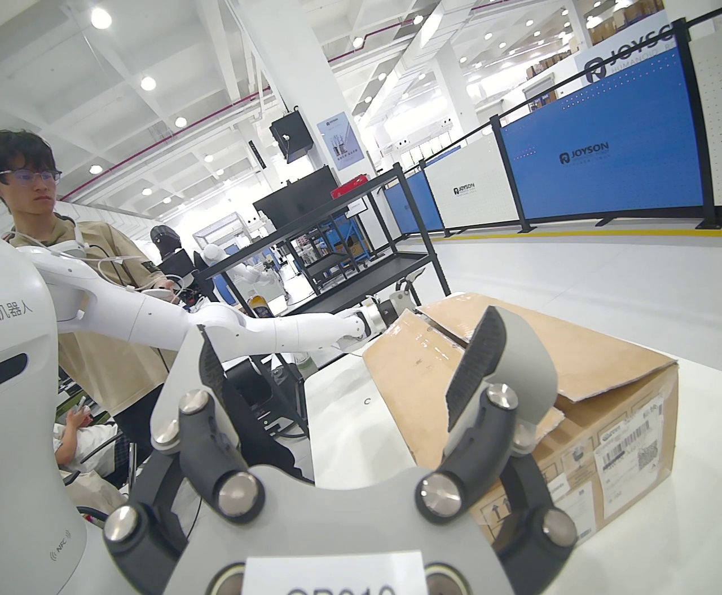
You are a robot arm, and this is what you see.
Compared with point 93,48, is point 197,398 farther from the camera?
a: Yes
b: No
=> b
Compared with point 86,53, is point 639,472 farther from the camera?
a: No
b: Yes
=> a
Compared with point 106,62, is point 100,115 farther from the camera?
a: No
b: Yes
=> b
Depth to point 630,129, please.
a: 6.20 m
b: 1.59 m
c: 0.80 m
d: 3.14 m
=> b
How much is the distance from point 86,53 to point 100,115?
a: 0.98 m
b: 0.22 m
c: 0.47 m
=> a
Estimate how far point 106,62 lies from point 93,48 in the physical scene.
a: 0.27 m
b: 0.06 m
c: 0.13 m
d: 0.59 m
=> a
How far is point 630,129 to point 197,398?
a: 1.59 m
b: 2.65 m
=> b
